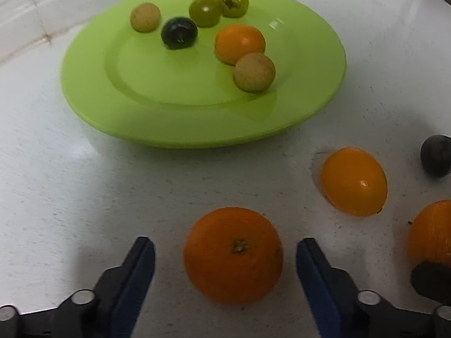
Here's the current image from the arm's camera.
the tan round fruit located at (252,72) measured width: 26 mm
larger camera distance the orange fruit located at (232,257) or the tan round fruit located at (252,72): The tan round fruit
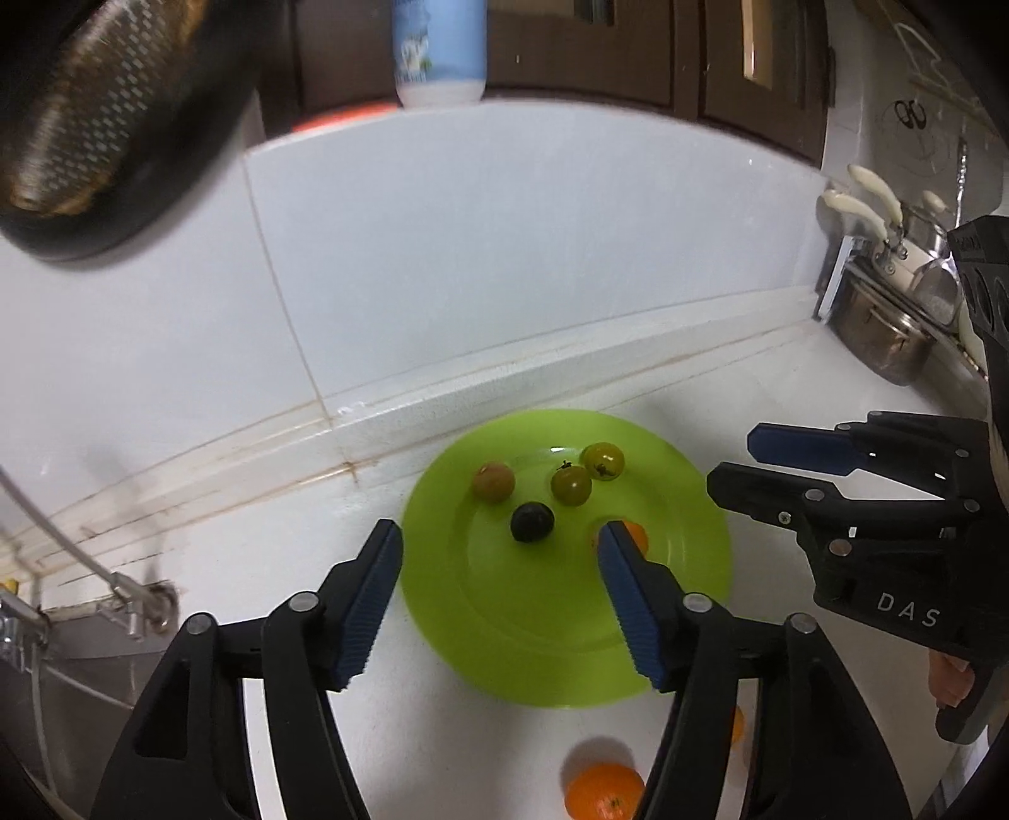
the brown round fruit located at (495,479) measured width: 28 mm
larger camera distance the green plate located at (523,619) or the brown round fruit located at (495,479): The brown round fruit
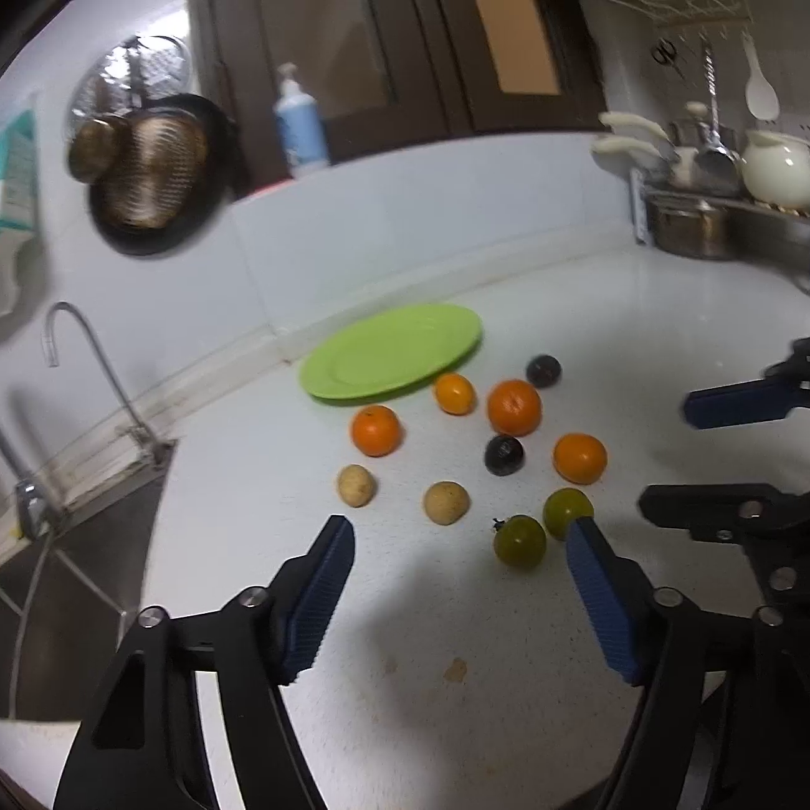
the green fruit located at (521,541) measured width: 27 mm
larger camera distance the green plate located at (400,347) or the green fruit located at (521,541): The green plate
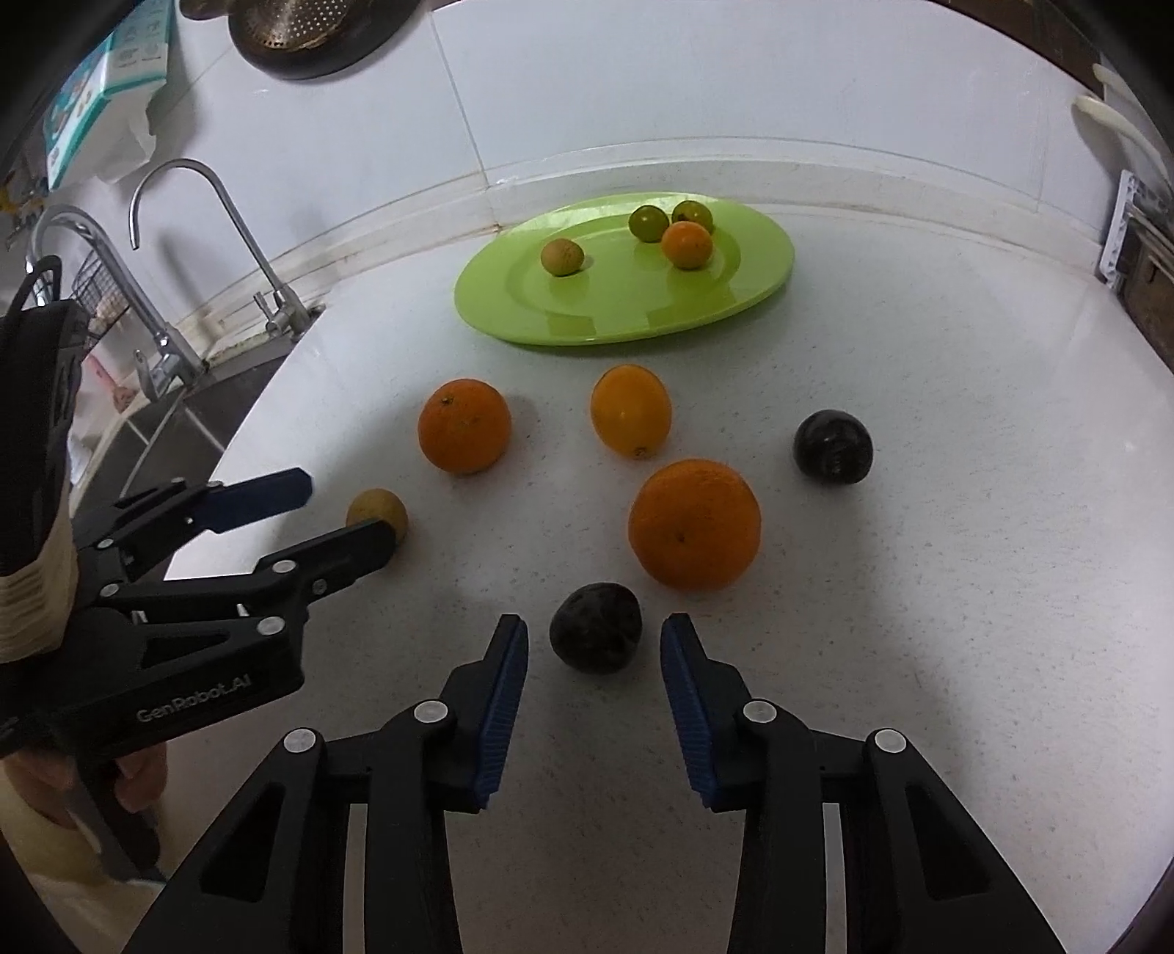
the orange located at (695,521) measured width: 38 mm
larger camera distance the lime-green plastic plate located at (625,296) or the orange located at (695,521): The lime-green plastic plate
